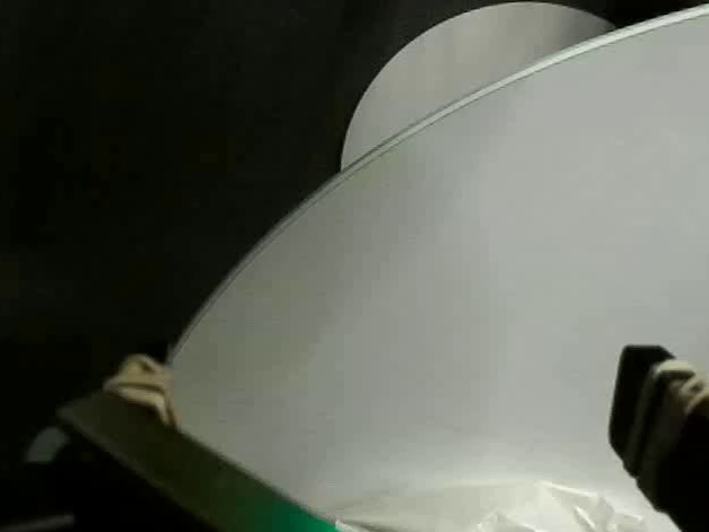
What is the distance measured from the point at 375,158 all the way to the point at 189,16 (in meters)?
1.138

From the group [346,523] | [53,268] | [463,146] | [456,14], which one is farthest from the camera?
[53,268]

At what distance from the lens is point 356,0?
1471 mm

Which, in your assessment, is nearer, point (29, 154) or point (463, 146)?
point (463, 146)

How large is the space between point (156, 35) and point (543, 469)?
3.931 ft

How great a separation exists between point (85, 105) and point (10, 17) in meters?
0.210

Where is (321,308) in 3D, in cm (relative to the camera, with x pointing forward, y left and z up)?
(50.1, 2.1, -2.6)

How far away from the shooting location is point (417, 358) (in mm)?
517

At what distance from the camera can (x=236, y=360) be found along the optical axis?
51.8 cm

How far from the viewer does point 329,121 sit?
5.133 ft

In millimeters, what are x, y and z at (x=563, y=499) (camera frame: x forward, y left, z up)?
(529, -125, -142)

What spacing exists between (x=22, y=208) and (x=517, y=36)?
1025mm

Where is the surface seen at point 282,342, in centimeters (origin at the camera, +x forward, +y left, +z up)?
(51.2, 4.5, -4.8)

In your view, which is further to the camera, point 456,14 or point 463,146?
point 456,14

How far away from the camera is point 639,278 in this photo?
1.625 feet

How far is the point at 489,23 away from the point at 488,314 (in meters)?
1.113

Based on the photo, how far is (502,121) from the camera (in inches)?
17.78

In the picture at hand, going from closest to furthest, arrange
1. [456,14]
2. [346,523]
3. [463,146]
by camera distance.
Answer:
[463,146]
[346,523]
[456,14]

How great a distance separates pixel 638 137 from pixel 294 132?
1161 mm

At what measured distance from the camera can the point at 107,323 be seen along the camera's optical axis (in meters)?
1.771

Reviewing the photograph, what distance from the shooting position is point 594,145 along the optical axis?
45.9 cm

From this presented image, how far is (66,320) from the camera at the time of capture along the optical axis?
1771 mm

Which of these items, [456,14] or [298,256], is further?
[456,14]
